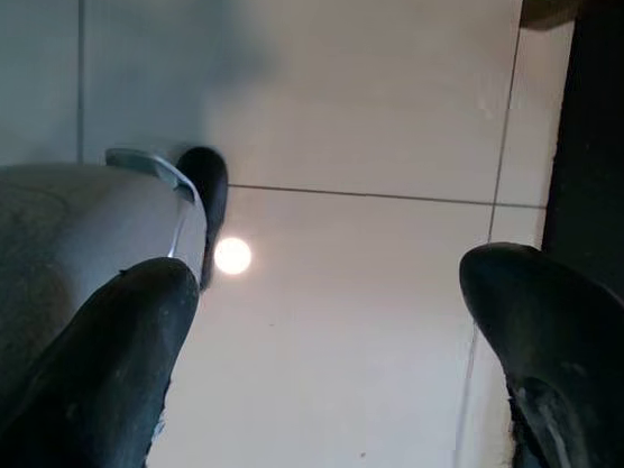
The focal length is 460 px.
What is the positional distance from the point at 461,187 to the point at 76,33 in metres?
0.530

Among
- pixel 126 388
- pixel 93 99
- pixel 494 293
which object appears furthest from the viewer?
pixel 93 99

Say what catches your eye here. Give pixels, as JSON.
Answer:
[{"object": "tiled floor", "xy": [361, 100]}]

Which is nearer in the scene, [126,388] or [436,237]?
[126,388]

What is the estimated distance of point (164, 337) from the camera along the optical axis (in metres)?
0.081

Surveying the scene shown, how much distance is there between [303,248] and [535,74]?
0.394m

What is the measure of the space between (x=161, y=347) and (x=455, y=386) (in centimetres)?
67.3

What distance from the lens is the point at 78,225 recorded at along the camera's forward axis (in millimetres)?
121

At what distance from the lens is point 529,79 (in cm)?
61.6

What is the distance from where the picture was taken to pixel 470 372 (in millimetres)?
674

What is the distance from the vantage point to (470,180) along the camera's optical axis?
0.624 metres

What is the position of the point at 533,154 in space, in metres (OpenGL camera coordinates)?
(0.306, 0.110, -0.631)

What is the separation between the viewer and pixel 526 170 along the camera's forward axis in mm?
634

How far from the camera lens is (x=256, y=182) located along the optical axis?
0.586 m

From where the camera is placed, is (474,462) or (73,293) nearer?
(73,293)

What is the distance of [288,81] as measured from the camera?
1.873ft

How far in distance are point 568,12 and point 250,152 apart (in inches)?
16.36

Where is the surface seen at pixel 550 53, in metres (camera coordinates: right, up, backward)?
(0.324, 0.246, -0.619)
